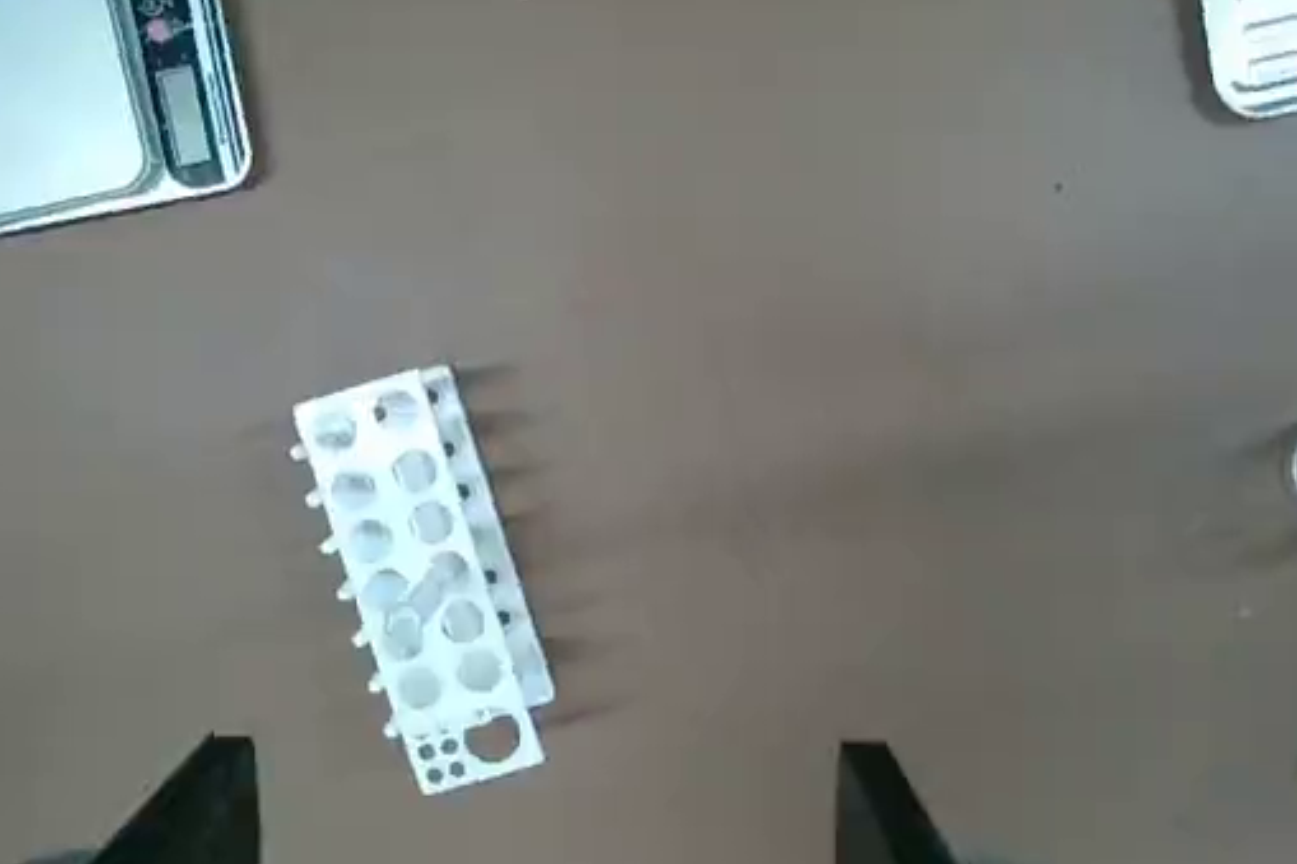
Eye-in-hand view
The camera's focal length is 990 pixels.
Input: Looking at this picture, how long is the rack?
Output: 0.226 meters.
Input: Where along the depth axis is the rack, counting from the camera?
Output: 0.525 meters.
